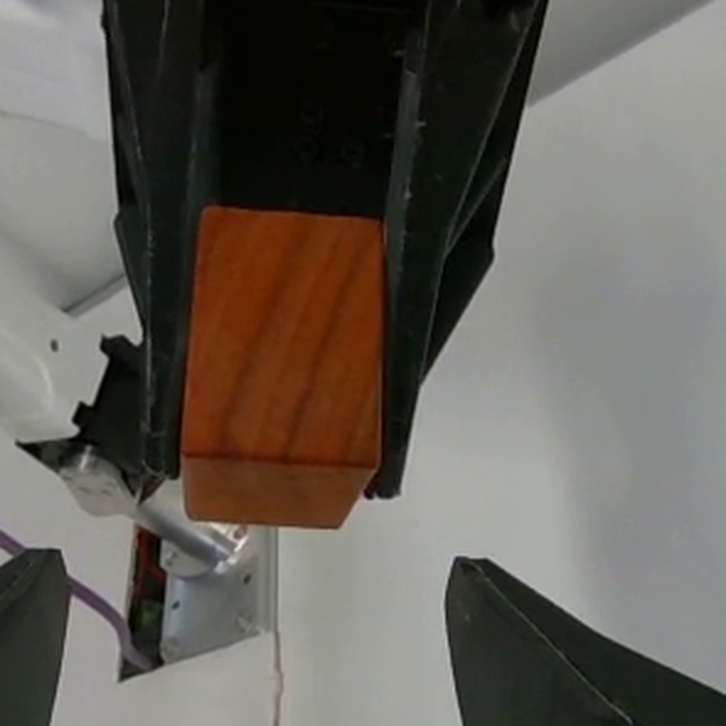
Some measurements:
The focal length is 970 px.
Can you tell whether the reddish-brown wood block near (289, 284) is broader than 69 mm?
No
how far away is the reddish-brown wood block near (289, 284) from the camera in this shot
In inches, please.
6.0
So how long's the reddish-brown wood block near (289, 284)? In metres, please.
0.050
